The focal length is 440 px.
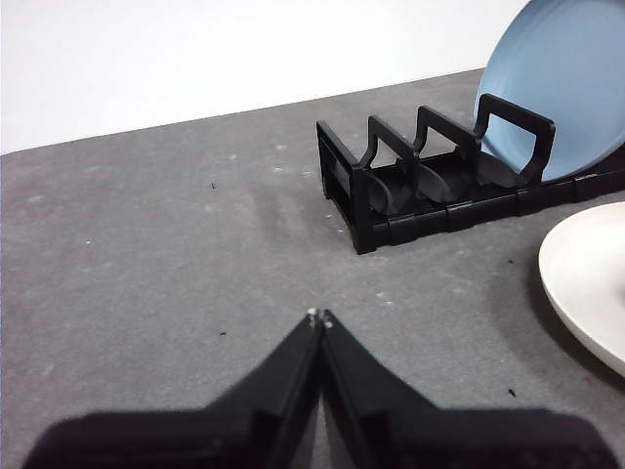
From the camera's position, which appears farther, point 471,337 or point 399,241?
point 399,241

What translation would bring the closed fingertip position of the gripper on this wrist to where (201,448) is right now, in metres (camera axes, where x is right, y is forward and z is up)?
(-0.014, -0.081, 0.002)

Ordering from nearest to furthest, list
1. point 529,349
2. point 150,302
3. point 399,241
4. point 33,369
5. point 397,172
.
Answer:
point 529,349, point 33,369, point 150,302, point 399,241, point 397,172

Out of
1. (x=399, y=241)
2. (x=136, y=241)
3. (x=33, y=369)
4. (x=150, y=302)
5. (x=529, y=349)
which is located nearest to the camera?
(x=529, y=349)

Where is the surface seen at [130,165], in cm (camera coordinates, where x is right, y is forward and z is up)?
(-25.2, 59.1, 9.2)

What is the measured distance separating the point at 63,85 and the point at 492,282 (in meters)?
0.675

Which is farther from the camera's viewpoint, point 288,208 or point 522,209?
point 288,208

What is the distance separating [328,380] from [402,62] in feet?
2.533

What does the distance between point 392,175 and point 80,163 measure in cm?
43.5

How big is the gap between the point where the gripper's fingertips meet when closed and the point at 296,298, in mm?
197

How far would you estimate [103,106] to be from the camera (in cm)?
70.2

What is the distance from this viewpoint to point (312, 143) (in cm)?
59.5

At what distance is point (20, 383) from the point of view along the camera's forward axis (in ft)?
0.935

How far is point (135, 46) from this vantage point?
0.672 m

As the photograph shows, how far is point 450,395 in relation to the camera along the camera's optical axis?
246 mm

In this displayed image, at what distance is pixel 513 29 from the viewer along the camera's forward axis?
454 mm

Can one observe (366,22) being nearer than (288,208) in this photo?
No

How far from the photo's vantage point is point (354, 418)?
0.249 feet

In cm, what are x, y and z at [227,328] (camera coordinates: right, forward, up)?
(-6.4, 30.8, -6.5)

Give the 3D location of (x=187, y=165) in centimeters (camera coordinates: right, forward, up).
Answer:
(-17.1, 57.1, 8.9)

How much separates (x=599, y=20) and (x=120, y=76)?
2.070 ft

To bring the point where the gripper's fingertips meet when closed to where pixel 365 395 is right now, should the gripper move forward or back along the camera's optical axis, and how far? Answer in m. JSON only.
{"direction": "back", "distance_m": 0.050}

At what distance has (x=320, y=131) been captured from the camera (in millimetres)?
422

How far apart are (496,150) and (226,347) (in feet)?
1.107

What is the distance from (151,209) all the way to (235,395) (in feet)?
1.403

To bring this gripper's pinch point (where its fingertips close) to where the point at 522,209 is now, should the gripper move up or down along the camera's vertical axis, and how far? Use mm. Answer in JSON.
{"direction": "up", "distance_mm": 49}

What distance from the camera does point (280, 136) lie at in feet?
2.063
